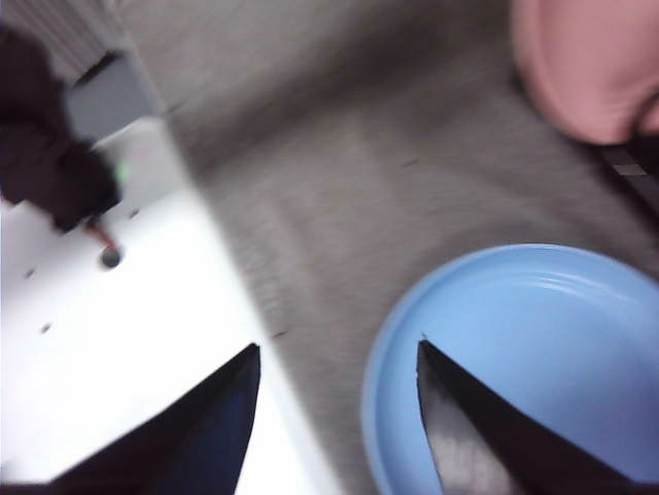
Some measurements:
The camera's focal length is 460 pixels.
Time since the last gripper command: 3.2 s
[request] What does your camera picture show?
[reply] It shows my dark gripper fingers above a grey surface, with a light blue round dish, part of a pink object and a bright white surface nearby.
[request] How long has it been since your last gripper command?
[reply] It has been 3.2 s since my last gripper command.
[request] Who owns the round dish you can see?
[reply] I can't tell who owns it from the photo.
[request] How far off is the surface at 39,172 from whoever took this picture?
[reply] 12.3 inches
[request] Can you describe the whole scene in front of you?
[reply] I see a blurry view of a grey surface with a round, light blue dish at the lower right and part of a pink object at the upper right. On the left is a bright white surface with a few dark spots, and a dark, blurry shape above it. The two dark fingers of my gripper reach in from the bottom edge.
